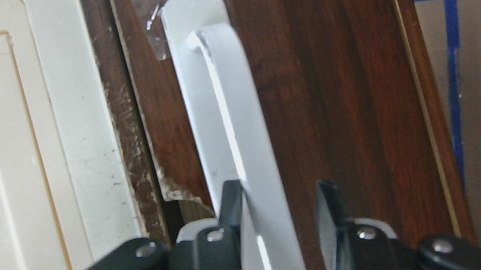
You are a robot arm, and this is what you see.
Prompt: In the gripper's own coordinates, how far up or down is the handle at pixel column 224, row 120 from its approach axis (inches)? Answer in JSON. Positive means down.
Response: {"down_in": -1.3}

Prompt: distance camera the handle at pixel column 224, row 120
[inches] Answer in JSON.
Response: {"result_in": 5.7}

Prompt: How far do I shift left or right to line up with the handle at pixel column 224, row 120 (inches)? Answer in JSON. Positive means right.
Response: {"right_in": -0.8}

